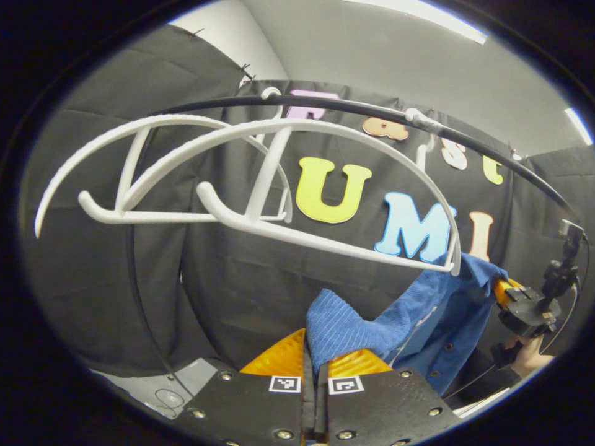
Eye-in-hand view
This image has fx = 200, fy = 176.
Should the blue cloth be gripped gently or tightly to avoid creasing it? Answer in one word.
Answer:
Gently
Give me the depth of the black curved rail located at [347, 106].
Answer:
18.5 centimeters
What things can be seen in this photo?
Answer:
White hangers on a dark rail, a blue garment, colourful letters on a black curtain, and grippers with orange parts.
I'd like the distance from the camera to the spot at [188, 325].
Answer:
87.9 centimeters
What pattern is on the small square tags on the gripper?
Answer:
black and white marker squares
